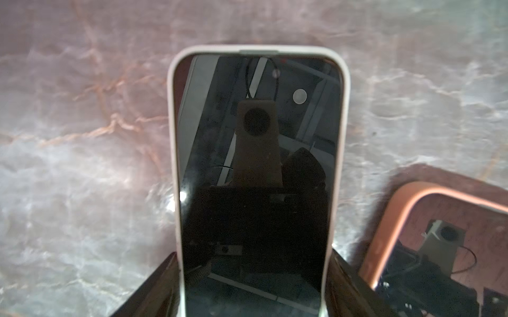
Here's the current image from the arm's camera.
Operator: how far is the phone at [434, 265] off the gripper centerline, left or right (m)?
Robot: Right: 0.090 m.
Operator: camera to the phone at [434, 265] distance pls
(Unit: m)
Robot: 0.087 m.
